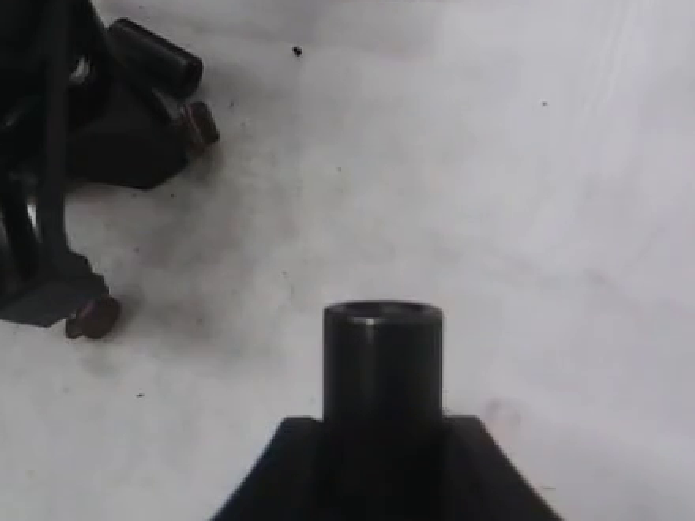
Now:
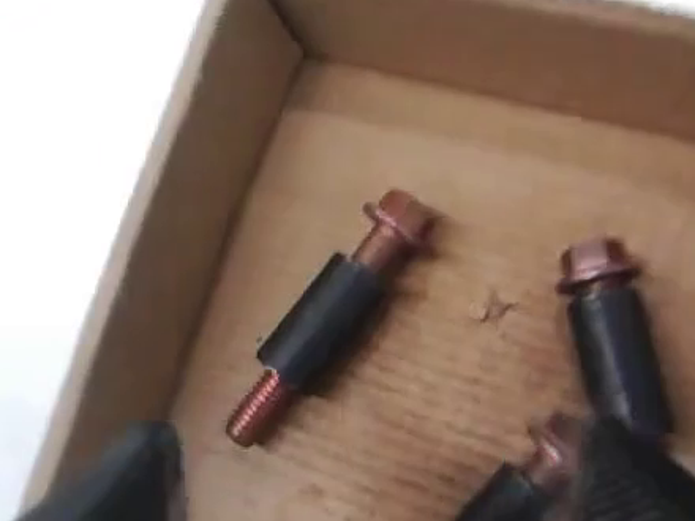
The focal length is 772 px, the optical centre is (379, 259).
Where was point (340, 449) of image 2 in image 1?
out of view
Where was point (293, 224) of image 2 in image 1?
out of view
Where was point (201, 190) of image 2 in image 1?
out of view
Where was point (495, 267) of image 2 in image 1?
out of view
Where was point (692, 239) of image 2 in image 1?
out of view
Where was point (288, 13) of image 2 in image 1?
out of view
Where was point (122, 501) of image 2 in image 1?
on the gripper
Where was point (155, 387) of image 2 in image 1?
out of view
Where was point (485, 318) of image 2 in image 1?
out of view
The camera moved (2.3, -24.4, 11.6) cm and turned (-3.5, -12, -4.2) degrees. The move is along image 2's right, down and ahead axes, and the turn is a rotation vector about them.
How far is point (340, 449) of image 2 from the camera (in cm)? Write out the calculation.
Same point in image 1: out of view, so can't triangulate
Estimated depth ≈ 21.1 cm
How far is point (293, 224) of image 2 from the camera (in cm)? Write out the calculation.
Same point in image 1: out of view, so can't triangulate
Estimated depth ≈ 22.5 cm
